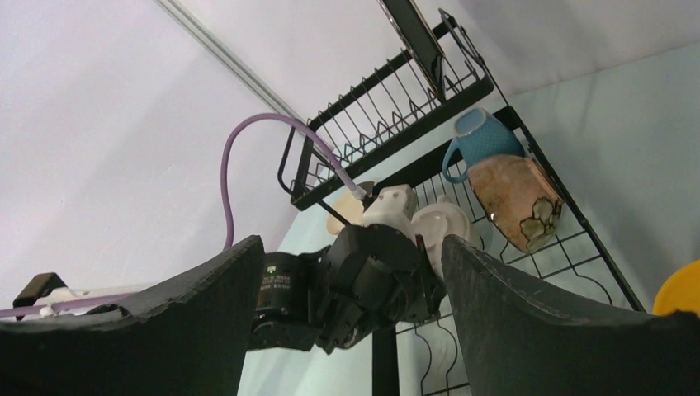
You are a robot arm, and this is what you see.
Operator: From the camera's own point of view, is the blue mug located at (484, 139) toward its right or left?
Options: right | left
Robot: right
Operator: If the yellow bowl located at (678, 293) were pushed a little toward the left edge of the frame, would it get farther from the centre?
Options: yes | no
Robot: no
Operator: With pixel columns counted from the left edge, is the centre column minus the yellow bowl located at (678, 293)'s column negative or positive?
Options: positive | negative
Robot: negative
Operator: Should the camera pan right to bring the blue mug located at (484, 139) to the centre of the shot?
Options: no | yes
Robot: yes
